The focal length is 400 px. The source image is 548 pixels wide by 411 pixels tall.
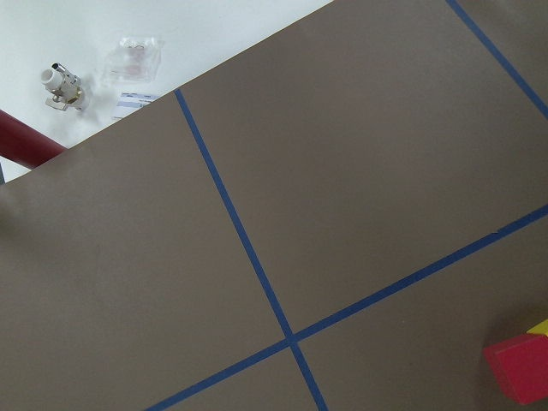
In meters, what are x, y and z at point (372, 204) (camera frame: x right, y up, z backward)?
(0.124, 0.004, -0.497)

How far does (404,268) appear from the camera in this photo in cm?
46.9

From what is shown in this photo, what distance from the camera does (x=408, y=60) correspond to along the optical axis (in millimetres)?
539

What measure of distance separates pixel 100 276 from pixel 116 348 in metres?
0.098

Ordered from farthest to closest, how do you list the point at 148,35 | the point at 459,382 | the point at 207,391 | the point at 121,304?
the point at 148,35 > the point at 121,304 > the point at 207,391 > the point at 459,382

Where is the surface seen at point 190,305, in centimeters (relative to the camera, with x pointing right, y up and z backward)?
(-10.7, -12.6, -51.1)

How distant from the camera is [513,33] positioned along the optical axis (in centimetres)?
51.8

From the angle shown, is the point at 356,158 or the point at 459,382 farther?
the point at 356,158

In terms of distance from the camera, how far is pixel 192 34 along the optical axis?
0.744 meters

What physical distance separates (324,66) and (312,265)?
283mm

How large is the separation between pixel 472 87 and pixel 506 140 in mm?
83

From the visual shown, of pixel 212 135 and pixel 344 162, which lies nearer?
pixel 344 162

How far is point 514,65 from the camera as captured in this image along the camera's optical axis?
0.507 metres

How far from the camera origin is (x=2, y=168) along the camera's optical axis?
0.730 metres

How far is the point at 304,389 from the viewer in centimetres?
45.7

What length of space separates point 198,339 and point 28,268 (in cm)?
28.3

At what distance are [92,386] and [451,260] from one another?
1.549 feet

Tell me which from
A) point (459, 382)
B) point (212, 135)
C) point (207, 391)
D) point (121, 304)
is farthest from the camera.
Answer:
point (212, 135)

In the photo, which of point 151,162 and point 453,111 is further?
point 151,162

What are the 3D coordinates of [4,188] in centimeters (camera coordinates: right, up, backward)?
(-42.4, 2.9, -62.3)

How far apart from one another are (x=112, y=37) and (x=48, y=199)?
37.1 cm

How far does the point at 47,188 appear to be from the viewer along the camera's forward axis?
606 mm

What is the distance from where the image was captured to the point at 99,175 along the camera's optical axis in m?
0.593
